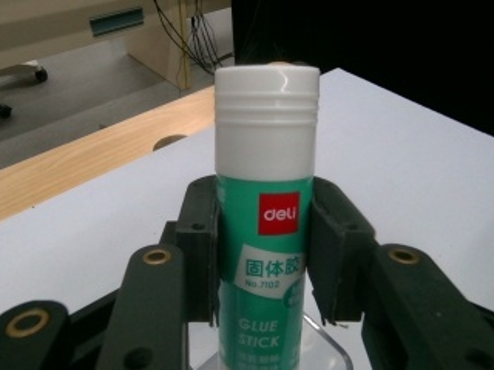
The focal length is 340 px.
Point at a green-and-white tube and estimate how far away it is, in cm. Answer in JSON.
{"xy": [266, 94], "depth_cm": 7.6}
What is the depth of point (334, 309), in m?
0.077
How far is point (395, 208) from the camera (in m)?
0.277
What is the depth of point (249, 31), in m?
1.463
